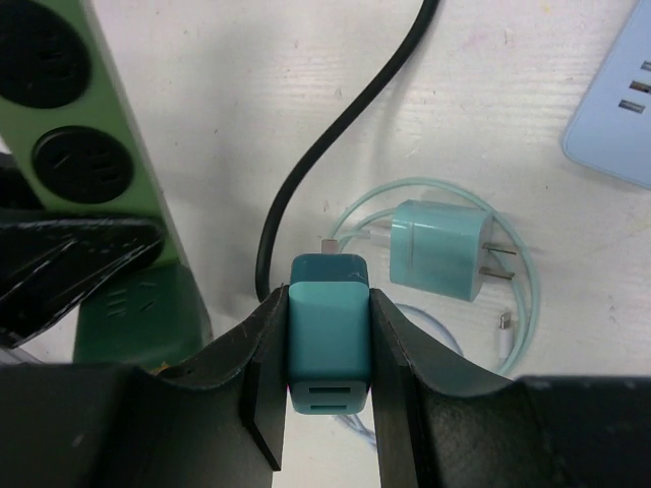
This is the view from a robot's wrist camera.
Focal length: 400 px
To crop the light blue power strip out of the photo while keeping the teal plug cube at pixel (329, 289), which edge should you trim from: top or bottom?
top
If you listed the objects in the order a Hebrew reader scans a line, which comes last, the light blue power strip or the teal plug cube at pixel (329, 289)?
the teal plug cube
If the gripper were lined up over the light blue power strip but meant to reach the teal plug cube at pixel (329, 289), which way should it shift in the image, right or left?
left
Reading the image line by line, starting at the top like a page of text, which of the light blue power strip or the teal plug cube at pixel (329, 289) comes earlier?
the light blue power strip
